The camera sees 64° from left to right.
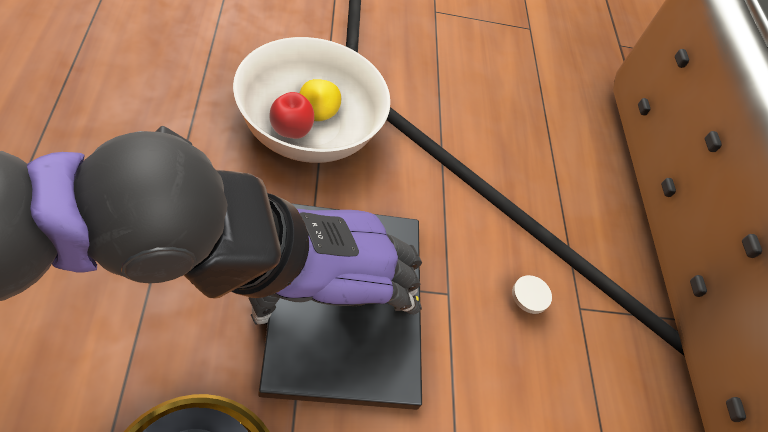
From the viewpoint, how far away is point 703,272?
0.553 metres

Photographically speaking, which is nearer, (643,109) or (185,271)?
(185,271)

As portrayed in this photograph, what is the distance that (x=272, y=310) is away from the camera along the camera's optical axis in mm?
498

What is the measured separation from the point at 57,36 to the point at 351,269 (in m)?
0.454

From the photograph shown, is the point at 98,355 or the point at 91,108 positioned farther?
the point at 91,108

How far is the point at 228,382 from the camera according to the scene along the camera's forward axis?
1.603 feet

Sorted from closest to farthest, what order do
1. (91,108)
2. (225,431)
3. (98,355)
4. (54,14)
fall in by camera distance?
(225,431) → (98,355) → (91,108) → (54,14)

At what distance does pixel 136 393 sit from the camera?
0.470 meters

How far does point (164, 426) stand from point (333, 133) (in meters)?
0.337

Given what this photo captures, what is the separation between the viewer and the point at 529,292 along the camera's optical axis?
1.864 feet

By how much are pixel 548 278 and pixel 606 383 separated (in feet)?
0.359

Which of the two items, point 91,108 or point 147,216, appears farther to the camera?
point 91,108

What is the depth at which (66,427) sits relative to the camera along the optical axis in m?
0.448

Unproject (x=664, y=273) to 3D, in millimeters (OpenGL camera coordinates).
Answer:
(278, -57, -613)

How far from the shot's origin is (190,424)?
0.417 m

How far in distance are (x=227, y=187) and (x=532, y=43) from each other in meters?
0.572

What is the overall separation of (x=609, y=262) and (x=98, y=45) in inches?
22.80

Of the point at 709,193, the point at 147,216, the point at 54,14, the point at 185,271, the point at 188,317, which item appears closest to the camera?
the point at 147,216

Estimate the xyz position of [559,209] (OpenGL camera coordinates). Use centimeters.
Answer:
(18.6, 0.7, -65.8)

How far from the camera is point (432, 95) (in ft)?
2.349

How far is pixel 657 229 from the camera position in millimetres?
629

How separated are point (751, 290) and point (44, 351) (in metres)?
0.555

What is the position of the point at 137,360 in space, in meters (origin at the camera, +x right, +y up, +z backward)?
(-0.192, -0.113, -0.484)
